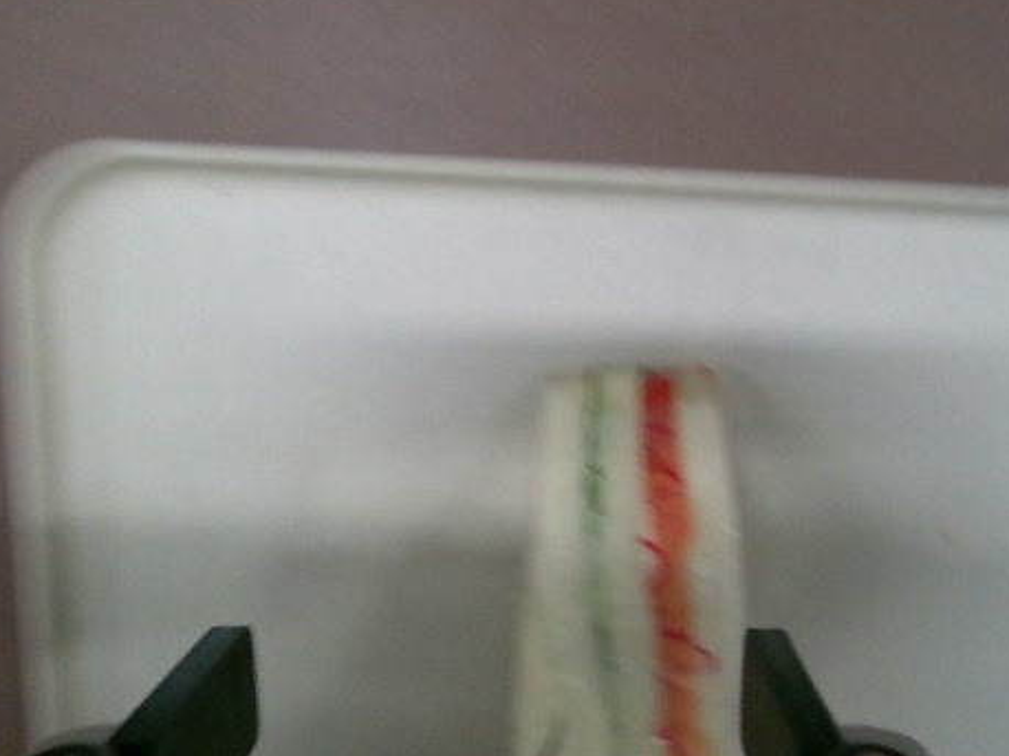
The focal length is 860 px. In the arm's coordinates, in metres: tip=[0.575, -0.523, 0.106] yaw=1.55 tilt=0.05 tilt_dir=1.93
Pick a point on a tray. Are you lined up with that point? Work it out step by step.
Tray: at (278, 358)
Where the gripper would land: (513, 494)
Offset right in the picture ≈ -0.067 m
Offset up in the picture ≈ 0.043 m
Picture right, in the arm's axes = (cos(yaw), sin(yaw)) = (cos(1.55), sin(1.55)) = (0.021, 1.000)
Picture up, in the arm's axes = (-sin(yaw), cos(yaw)) = (-1.000, 0.021)
Move = offset right × picture right + offset up × picture up = -0.067 × (0.021, 1.000) + 0.043 × (-1.000, 0.021) = (-0.044, -0.066) m
Target = tip + move = (0.575, -0.523) + (-0.044, -0.066) = (0.531, -0.589) m
Length of the move = √((-0.044)² + (-0.066)²) = 0.079 m
Lined up (within 0.02 m)? 0.079 ≥ 0.02, so no
